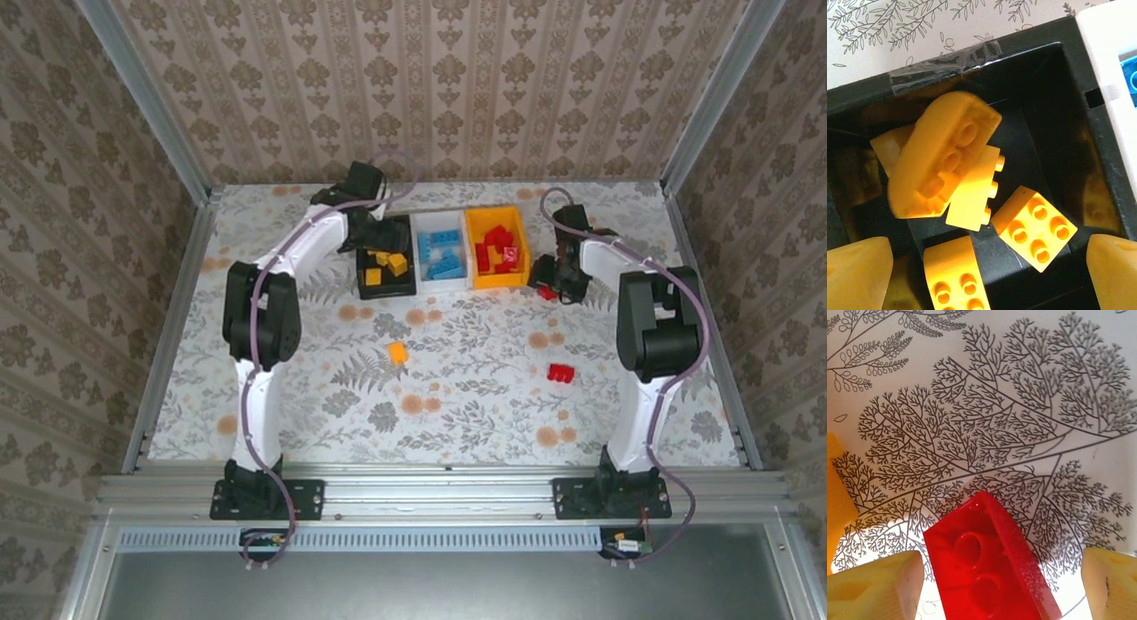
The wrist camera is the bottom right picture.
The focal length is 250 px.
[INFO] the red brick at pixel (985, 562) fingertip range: 1 centimetre
